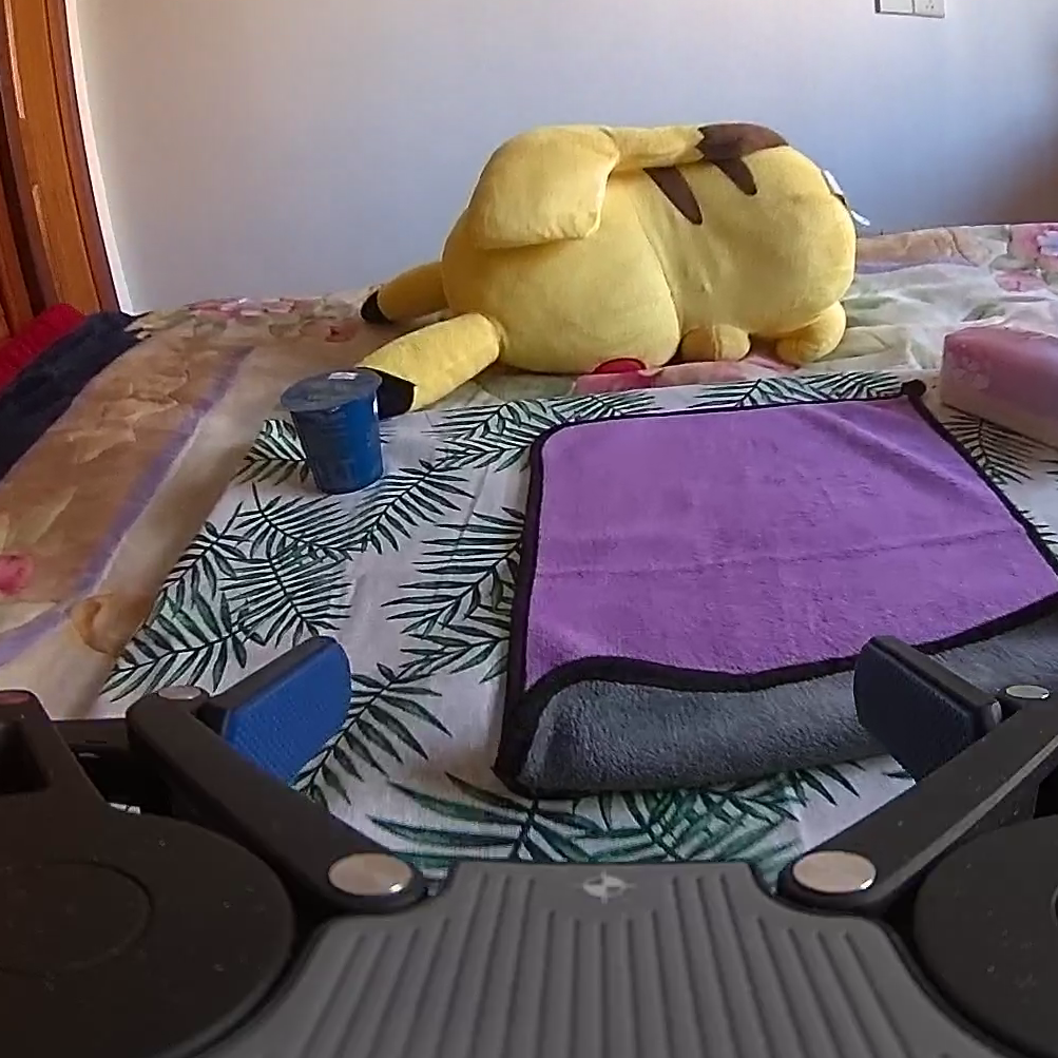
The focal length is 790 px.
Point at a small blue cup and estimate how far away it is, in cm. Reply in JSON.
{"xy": [333, 409], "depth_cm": 47.4}
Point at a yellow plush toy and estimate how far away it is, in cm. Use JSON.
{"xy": [591, 247], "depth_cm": 65.6}
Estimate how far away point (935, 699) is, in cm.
10.6
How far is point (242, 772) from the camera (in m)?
0.07
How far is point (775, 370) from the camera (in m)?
0.70
